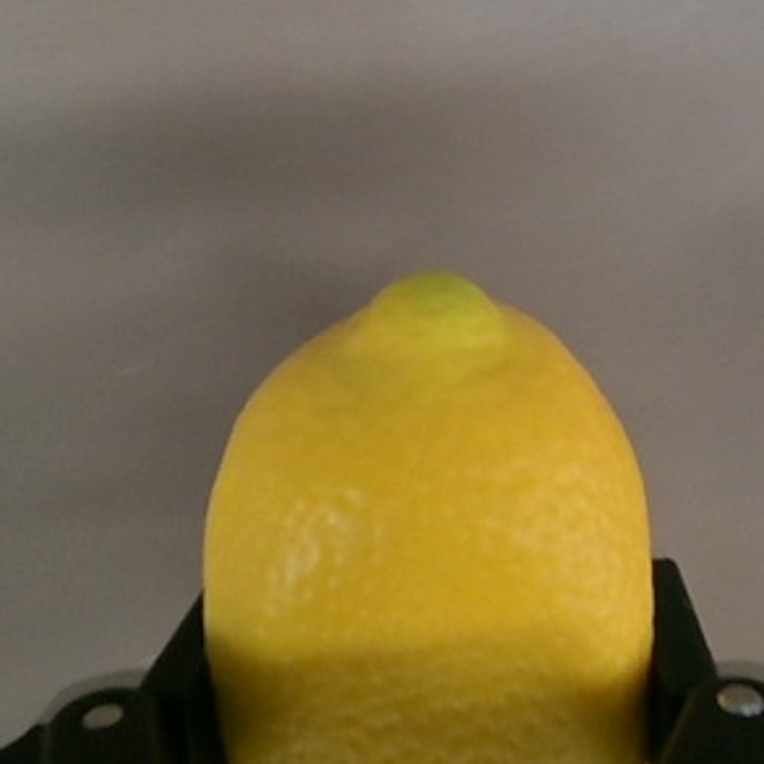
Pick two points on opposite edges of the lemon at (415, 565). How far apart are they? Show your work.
True size ≈ 5.8 cm
Opposite edges: (204, 565), (647, 565)
Size in the image = 647 - 204 = 443 px
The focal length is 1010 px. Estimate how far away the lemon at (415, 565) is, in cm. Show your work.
Distance = focal length × true size / size in the image = 1010 × 5.8 / 443 = 13.2 cm
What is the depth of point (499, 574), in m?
0.122
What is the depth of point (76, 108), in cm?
23.9
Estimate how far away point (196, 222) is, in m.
0.245
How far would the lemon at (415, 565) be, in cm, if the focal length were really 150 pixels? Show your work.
Distance = focal length × true size / size in the image = 150 × 5.8 / 443 = 2.0 cm
